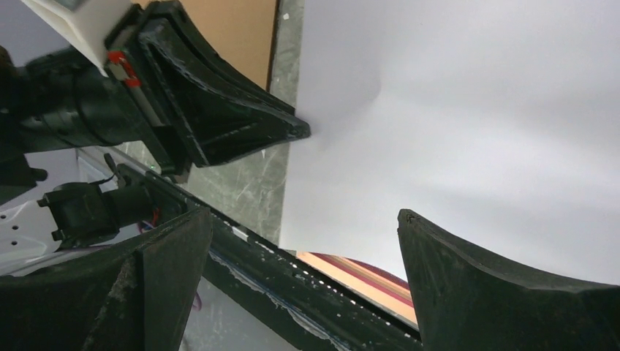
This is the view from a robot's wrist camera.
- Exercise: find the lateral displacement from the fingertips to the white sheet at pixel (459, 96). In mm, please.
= 113 to the right
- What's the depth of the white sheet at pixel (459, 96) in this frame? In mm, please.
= 237
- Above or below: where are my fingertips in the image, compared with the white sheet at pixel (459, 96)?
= below
